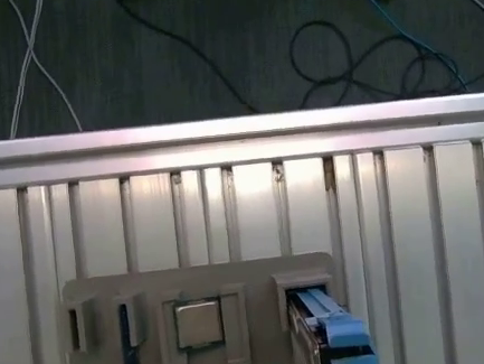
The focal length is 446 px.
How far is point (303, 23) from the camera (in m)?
1.193
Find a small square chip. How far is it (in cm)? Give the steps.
Position in the image: (199, 325)
Edge pixels: (196, 302), (201, 346)
Apparent span = √((201 − 196)² + (346 − 302)²) = 44 px
True span ≈ 3.3 cm
Depth = focal length × true span ÷ apparent span = 446 × 3.3 ÷ 44 = 33.4 cm
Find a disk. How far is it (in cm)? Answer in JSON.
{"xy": [341, 351], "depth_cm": 18.9}
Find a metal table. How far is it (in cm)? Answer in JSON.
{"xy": [465, 268], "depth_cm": 35.0}
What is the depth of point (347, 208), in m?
0.349
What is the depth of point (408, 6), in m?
1.202
